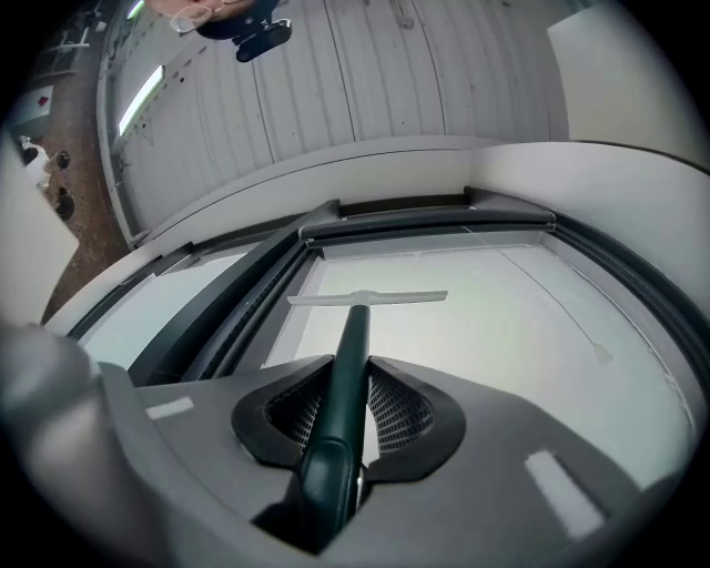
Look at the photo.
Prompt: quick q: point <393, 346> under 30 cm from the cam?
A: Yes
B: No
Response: A

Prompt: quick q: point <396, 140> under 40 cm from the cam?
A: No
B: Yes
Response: A

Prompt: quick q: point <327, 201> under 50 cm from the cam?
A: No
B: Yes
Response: A

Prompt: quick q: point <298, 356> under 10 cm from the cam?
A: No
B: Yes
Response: A

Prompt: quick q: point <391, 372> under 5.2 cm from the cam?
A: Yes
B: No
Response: B

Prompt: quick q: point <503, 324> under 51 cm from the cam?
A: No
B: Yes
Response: B

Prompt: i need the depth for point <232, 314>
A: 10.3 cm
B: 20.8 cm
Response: B

